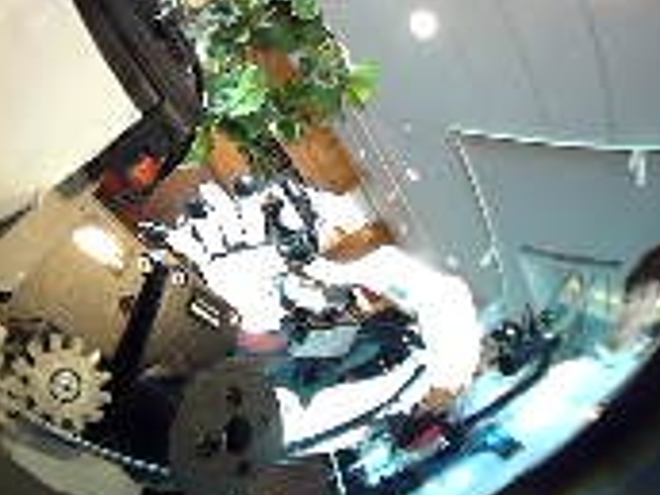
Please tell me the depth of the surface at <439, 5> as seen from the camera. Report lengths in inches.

Roughly 71.3 inches.

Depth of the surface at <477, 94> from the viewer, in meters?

Roughly 2.405 meters.

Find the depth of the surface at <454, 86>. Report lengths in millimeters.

Roughly 2541 millimeters.

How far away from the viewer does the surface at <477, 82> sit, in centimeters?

Roughly 228.0 centimeters.

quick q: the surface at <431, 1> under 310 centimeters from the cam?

Yes.

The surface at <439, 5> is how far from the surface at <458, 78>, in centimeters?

Roughly 74.3 centimeters.

